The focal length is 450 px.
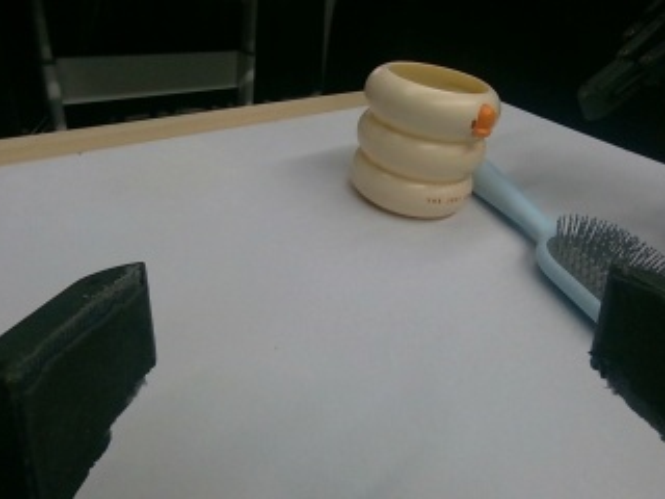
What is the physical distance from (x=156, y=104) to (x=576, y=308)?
170.8cm

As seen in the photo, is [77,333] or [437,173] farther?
[437,173]

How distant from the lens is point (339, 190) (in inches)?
14.94

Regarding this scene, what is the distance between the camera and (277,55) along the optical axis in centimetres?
196.0

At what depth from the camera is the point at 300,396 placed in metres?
0.207

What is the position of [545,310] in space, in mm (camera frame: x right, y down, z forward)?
(138, 40, 292)

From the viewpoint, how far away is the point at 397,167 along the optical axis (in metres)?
0.331

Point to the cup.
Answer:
[422,142]

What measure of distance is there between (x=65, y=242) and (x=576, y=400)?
11.76 inches

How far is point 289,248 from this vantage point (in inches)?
11.78

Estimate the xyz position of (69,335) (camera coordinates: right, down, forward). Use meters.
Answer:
(-0.036, 0.012, 0.061)

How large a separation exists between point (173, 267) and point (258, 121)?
311 millimetres

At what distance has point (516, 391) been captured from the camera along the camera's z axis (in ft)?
0.756

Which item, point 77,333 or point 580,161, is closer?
point 77,333

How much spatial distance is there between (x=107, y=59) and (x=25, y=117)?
1.121ft

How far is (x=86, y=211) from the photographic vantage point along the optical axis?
29.5 cm

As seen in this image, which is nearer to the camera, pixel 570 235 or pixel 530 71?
pixel 570 235

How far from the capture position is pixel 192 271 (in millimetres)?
264
